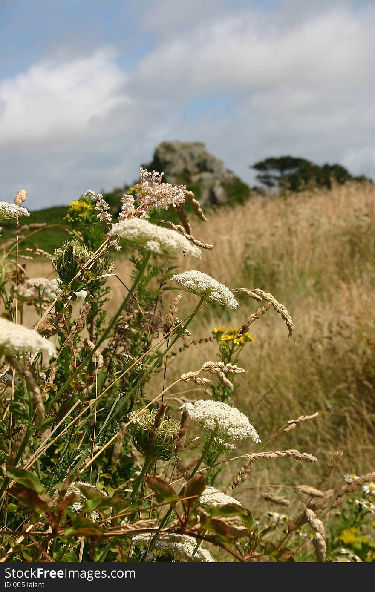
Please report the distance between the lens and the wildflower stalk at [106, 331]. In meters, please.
From where the picture was taken, the wildflower stalk at [106, 331] is about 0.633 m away.
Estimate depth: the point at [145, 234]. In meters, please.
The point at [145, 234] is at a depth of 0.605 m.
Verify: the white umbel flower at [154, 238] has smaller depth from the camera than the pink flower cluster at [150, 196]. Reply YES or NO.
YES
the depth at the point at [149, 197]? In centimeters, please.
The camera sees the point at [149, 197] at a depth of 72.0 cm.
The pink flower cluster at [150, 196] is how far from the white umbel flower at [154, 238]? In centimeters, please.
The distance separating the white umbel flower at [154, 238] and the pink flower cluster at [150, 196] is roughly 12.3 cm.
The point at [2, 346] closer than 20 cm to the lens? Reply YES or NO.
NO
